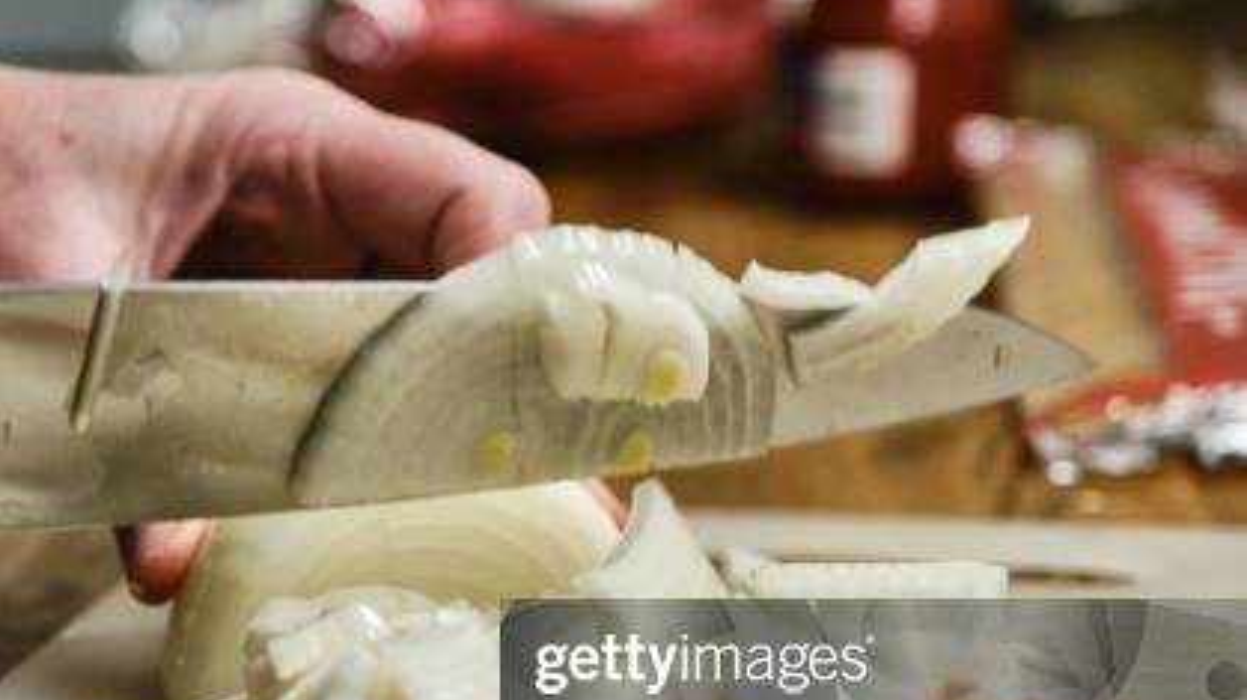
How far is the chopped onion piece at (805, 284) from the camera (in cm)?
47.1
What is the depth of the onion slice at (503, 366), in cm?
47.1
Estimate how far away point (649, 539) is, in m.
0.46
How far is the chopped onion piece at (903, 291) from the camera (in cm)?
47.4
